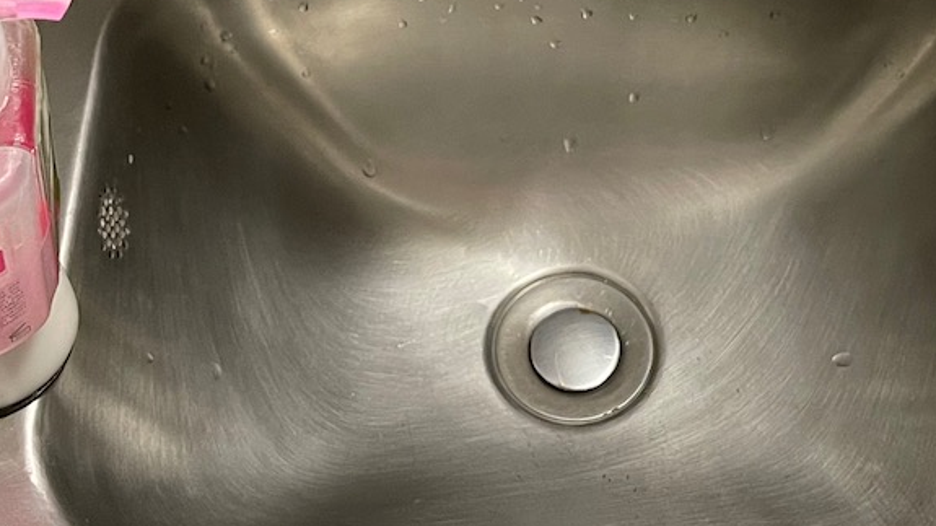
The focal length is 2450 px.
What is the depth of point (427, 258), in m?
0.694
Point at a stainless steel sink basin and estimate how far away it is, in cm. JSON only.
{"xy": [656, 163], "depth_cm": 70.0}
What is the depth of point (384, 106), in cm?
69.6
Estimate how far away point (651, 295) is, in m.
0.687
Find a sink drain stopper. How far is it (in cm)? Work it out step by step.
Location: (570, 349)
Opposite edges: (487, 344), (653, 352)
Size in the image = √((653 − 487)² + (352 − 344)²) = 166 px
Actual size ≈ 4.6 cm
Depth = focal length × actual size / size in the image = 2450 × 4.6 / 166 = 67.9 cm
